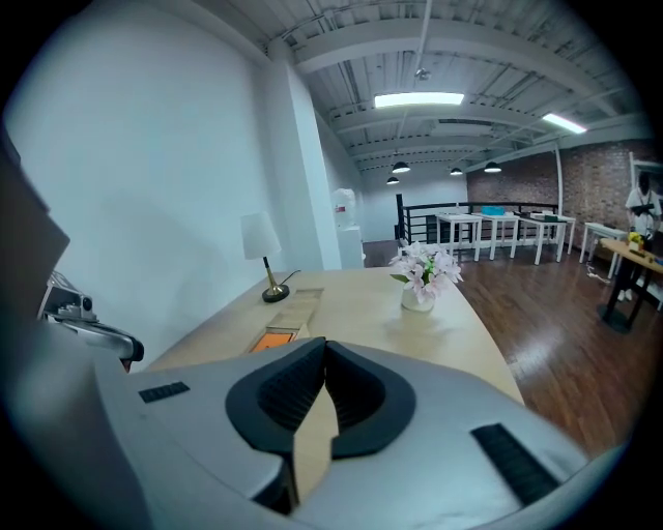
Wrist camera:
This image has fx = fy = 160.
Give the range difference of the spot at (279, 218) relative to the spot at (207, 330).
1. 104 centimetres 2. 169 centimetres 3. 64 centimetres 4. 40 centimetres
3. 64 centimetres
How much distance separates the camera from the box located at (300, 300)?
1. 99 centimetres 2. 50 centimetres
2. 50 centimetres
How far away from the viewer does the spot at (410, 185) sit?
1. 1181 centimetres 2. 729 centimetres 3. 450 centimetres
3. 450 centimetres
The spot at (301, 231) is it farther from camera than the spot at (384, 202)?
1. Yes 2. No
2. No
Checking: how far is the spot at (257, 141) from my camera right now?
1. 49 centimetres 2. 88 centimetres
2. 88 centimetres
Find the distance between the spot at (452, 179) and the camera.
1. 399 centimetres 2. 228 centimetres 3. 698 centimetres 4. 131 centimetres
1. 399 centimetres
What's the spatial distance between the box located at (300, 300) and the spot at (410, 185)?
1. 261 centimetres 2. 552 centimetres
2. 552 centimetres
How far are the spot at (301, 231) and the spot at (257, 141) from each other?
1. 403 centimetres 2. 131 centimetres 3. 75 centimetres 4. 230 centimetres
3. 75 centimetres
